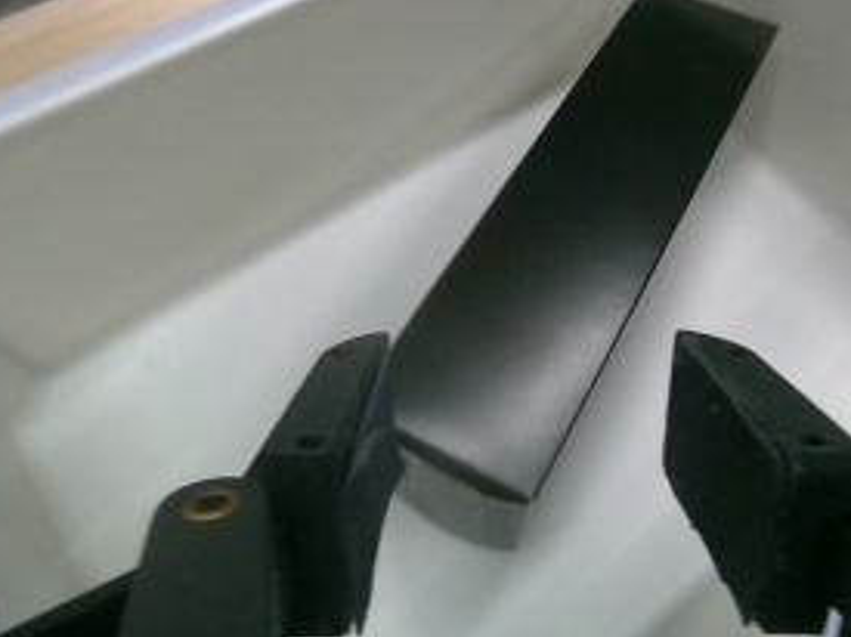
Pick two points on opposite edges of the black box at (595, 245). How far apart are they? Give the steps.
Physical span ~ 4.7 cm
Opposite edges: (498, 195), (652, 275)
Apparent span = sqrt((652 - 498)**2 + (275 - 195)**2) = 174 px
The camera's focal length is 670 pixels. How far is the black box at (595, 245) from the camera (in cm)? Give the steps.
Depth = focal length * physical span / apparent span = 670 * 4.7 / 174 = 18.1 cm
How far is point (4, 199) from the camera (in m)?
0.169
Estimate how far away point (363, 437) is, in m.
0.080
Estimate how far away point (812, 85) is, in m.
0.231
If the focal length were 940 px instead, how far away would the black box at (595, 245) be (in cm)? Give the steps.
Depth = focal length * physical span / apparent span = 940 * 4.7 / 174 = 25.4 cm
